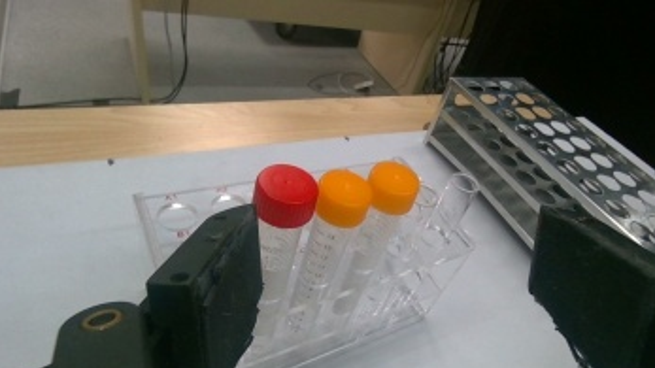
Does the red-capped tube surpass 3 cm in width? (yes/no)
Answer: no
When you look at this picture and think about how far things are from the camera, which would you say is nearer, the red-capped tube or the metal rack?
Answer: the red-capped tube
